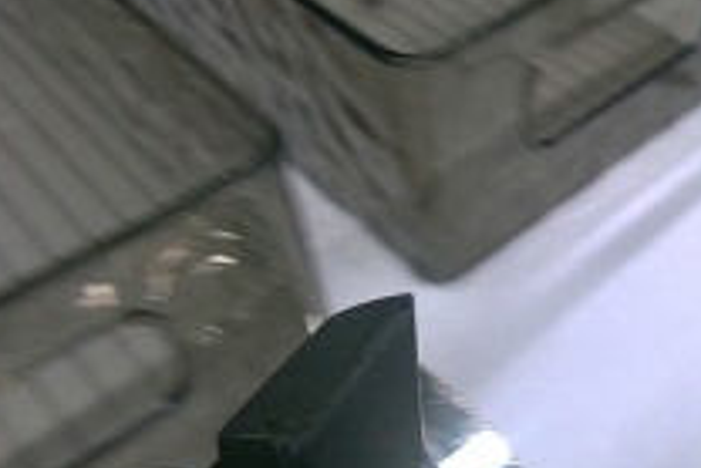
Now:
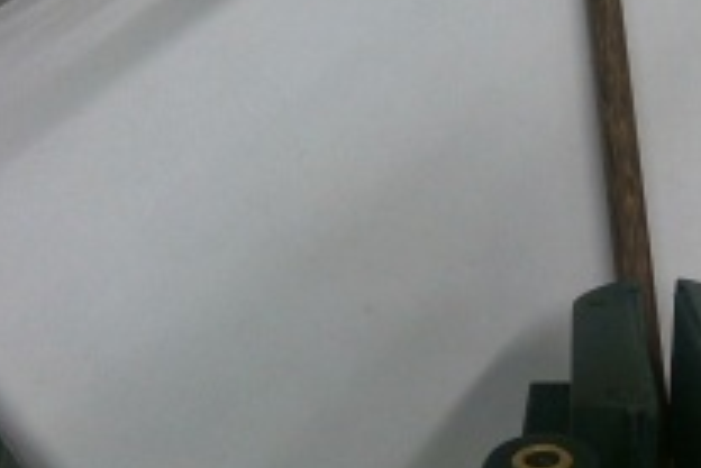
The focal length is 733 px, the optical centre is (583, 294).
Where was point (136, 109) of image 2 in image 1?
[592, 323]
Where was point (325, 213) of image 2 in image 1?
out of view
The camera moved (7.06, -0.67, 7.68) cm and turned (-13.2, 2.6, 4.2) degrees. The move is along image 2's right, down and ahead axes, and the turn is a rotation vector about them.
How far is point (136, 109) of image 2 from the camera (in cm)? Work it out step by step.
Same point in image 1: (592, 323)
Lens distortion: small
Without the rotation = (592, 323) rotated by (13.2, -2.6, -4.2) degrees = (554, 153)
Shift in x = 554 - 136 = 418 px
Pixels from centre = 554 - 583 = -29 px
Depth = (focal length * move right - pixels from centre * move ahead) / shift = (733 * 7.06 - (-29) * 7.68) / 418 = (5174.98 - (-222.72)) / 418 = 5397.7 / 418 = 12.9 cm
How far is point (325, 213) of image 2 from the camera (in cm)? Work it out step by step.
Same point in image 1: out of view, so can't triangulate
Depth by eye ~ 12.2 cm
